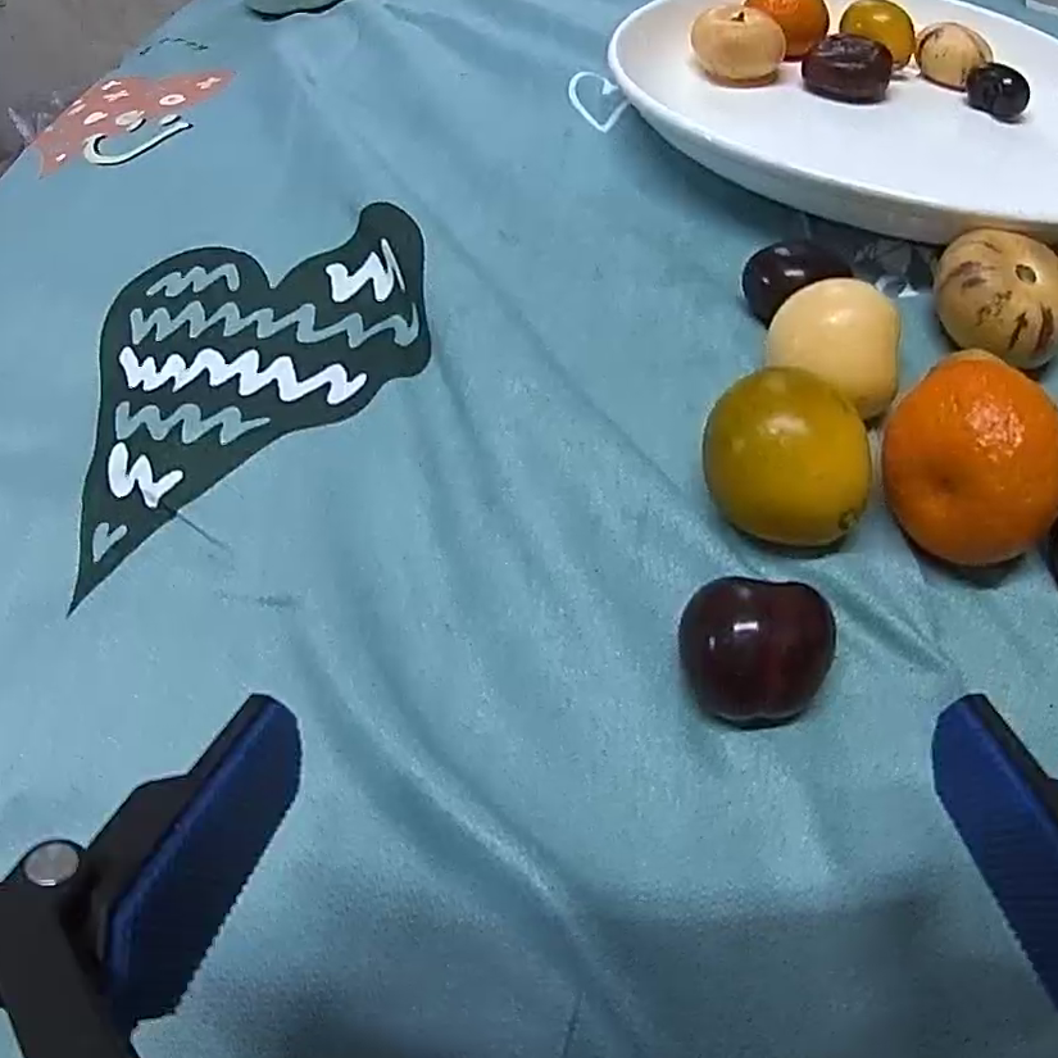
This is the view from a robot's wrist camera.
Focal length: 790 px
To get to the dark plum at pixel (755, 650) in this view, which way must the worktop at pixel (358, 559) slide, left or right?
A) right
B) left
A
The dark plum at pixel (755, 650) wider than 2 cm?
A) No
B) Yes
B
